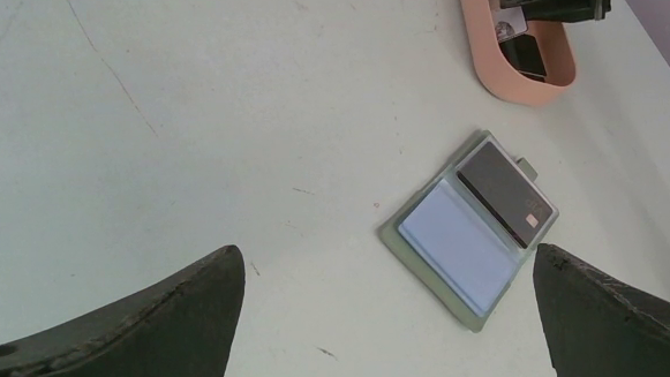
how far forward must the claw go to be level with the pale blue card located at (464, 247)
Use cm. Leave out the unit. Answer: 13
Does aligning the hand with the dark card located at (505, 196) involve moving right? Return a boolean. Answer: true
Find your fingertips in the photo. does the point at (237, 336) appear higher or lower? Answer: lower
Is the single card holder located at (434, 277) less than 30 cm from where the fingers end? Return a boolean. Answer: true
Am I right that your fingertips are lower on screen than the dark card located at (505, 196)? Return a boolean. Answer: true
